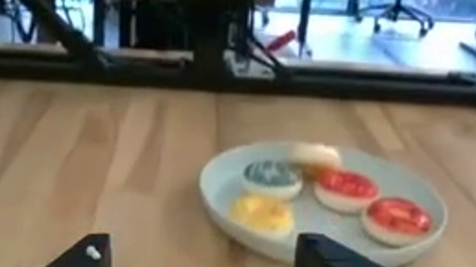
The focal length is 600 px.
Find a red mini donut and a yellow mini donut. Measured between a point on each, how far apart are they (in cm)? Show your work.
Red mini donut: pixel (397, 221), depth ≈ 42.6 cm
Yellow mini donut: pixel (262, 212), depth ≈ 42.5 cm
Gap in the image plane ≈ 9.7 cm
Depth gap = 42.6 − 42.5 = 0.1 cm
Straight-line distance = √(gap in the image plane² + depth gap²) = √(9.7² + 0.1²) = 9.7 cm
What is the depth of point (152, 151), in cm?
56.1
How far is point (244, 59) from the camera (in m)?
0.755
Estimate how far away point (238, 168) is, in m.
0.501
